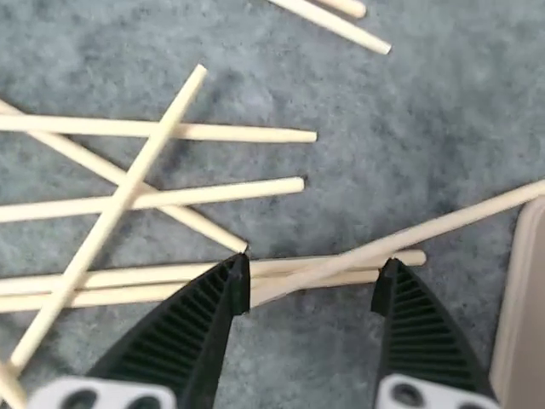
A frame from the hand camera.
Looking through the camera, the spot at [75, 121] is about 5.6 inches away.
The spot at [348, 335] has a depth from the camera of 5.8 inches.
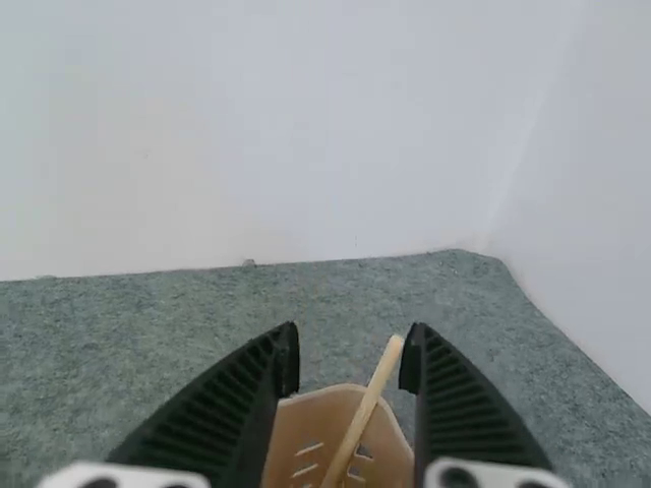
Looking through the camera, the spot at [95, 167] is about 15.4 inches away.
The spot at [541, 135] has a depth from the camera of 19.9 inches.
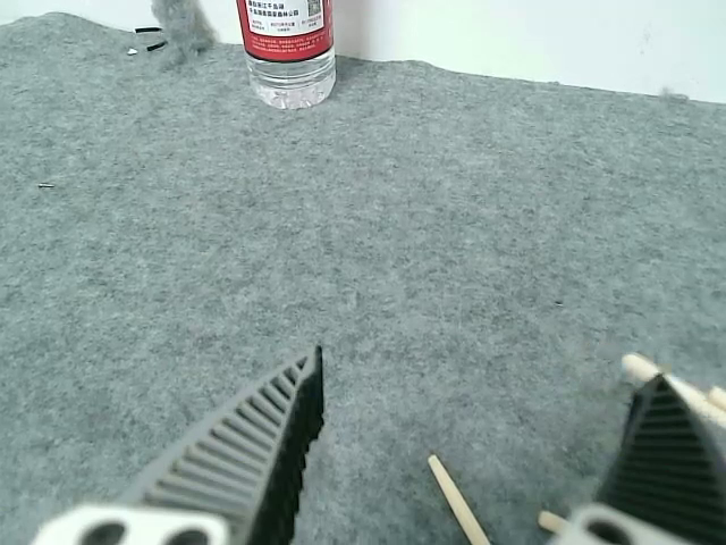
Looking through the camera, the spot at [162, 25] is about 16.4 inches away.
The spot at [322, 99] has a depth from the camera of 14.4 inches.
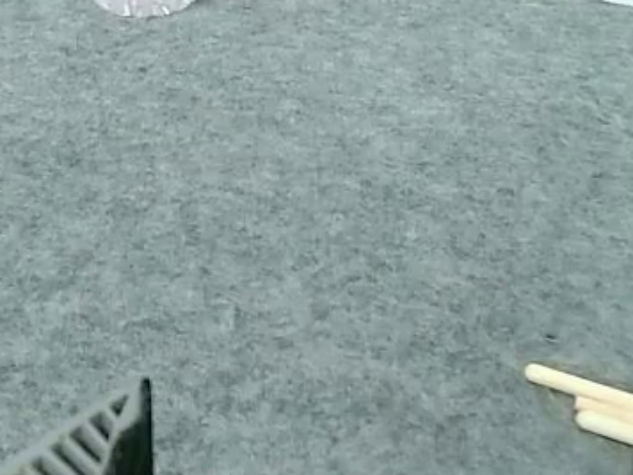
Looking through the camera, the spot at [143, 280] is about 9.9 inches away.
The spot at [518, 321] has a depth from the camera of 10.1 inches.
